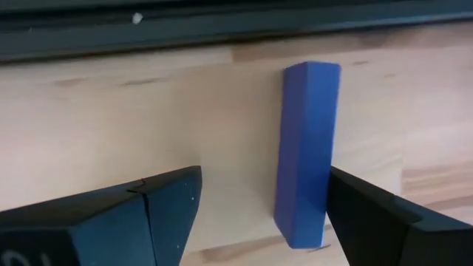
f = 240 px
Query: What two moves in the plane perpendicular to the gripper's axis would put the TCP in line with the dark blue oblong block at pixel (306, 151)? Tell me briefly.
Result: Approximately 1.6 cm to the right and 1.7 cm up.
